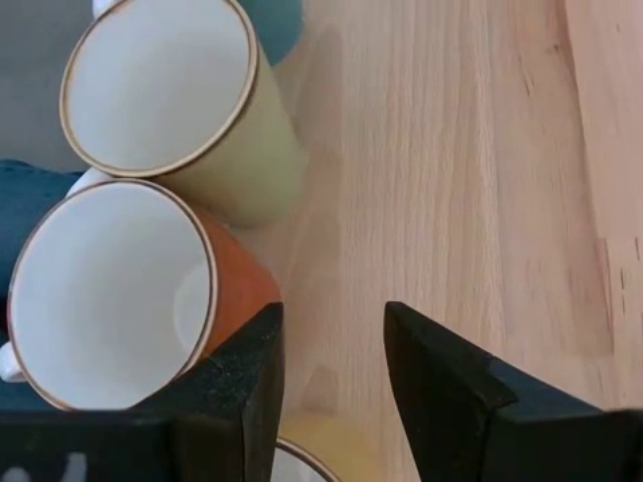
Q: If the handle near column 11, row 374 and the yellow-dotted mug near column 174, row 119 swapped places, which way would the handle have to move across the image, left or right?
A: Right.
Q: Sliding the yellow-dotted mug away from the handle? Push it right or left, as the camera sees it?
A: Right.
